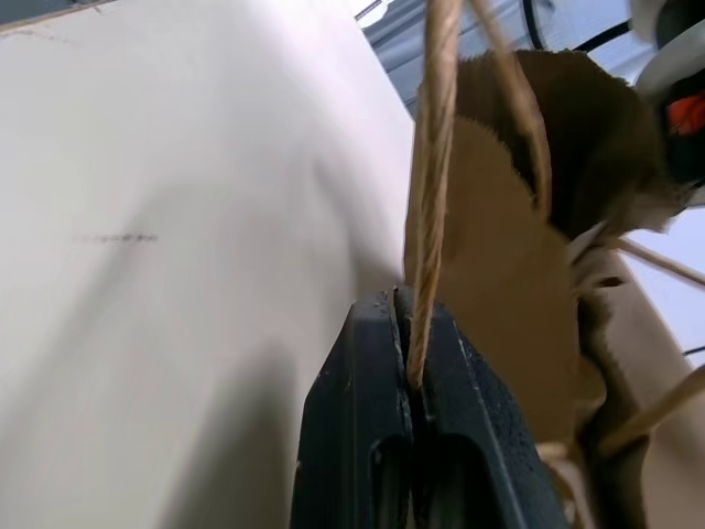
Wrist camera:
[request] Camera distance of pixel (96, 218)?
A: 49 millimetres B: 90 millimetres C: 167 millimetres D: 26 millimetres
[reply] B
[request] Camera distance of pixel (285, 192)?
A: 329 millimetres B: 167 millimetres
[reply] B
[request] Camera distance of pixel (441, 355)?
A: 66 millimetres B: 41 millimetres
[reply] A
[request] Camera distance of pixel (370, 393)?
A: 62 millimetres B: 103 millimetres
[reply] A
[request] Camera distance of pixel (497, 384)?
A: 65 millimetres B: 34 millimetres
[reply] A
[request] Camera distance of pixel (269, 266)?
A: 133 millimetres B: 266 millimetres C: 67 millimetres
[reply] A
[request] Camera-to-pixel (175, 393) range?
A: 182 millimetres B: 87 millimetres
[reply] B
